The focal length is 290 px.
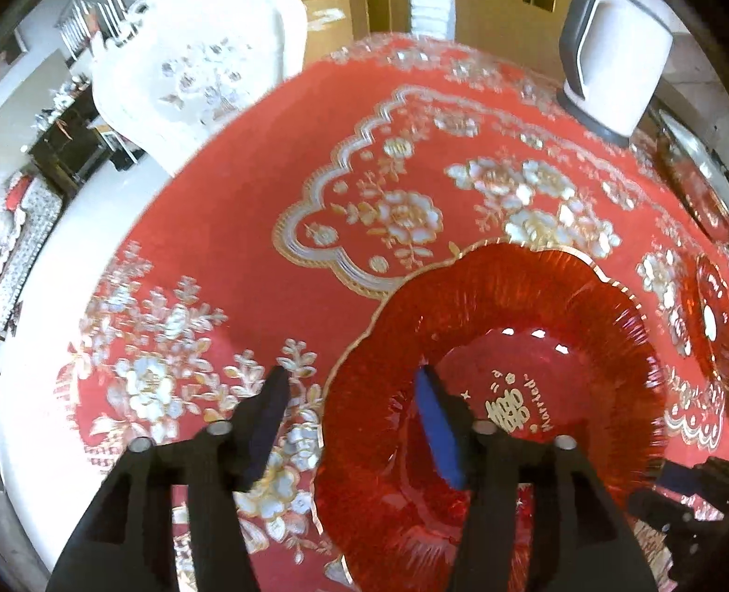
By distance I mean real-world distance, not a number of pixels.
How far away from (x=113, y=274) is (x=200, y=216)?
0.109 metres

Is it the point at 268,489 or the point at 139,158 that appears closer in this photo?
the point at 268,489

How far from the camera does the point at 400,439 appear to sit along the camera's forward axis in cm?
13.7

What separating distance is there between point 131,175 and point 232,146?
2.094m

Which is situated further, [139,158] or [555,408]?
[139,158]

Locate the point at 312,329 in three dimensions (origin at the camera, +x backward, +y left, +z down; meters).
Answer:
(-0.172, 0.032, 0.020)

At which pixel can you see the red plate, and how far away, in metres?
(529,365), 0.150 metres

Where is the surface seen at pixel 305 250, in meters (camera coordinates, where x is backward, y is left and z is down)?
(-0.195, 0.041, -0.031)

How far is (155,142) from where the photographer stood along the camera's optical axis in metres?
0.447

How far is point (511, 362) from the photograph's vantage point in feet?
0.498

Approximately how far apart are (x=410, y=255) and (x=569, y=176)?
21.8 centimetres

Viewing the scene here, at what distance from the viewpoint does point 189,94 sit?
423mm

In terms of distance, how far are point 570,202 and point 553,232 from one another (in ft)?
0.185

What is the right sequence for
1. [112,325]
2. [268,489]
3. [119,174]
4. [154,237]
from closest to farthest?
[268,489], [112,325], [154,237], [119,174]

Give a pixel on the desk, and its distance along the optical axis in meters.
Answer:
(226,234), 0.204 meters

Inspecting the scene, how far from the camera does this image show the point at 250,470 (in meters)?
0.065

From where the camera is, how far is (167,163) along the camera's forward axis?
1.652 ft

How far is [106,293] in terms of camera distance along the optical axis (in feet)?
0.613

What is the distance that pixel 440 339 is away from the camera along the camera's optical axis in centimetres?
14.8
